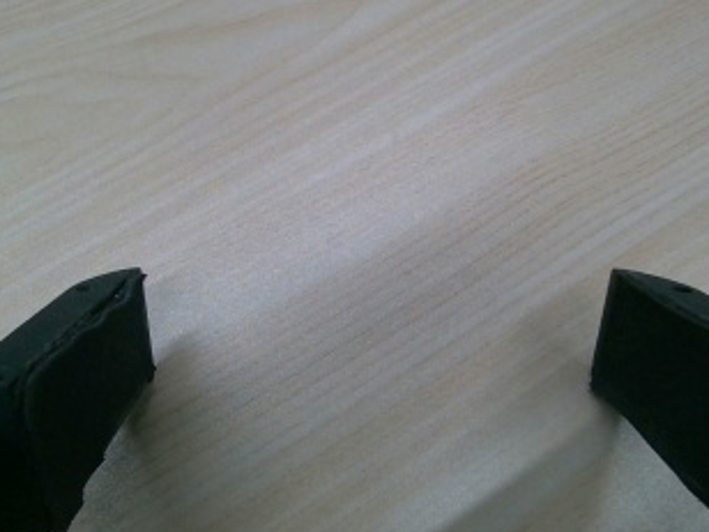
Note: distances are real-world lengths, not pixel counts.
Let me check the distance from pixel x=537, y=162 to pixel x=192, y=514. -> about 11.1 cm
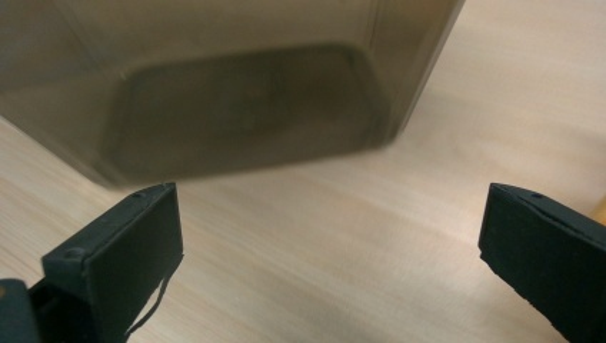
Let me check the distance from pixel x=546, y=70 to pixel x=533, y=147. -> about 8.6 cm
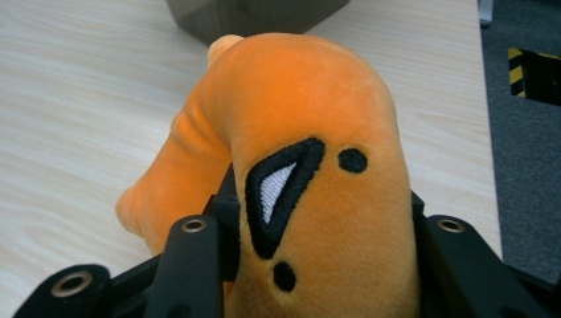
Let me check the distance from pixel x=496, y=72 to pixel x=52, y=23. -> about 154.4 cm
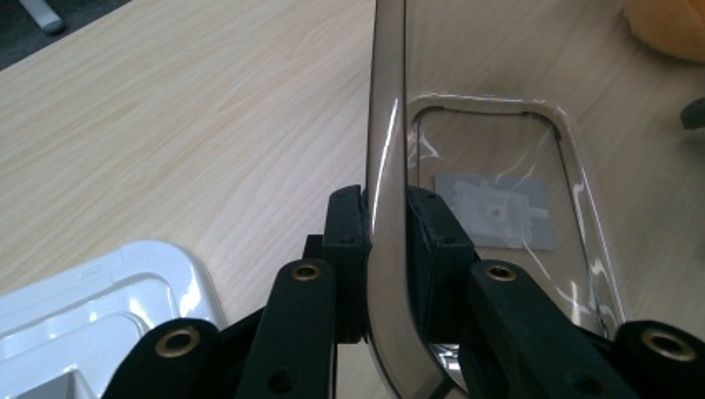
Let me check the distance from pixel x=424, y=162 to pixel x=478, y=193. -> about 4.1 cm
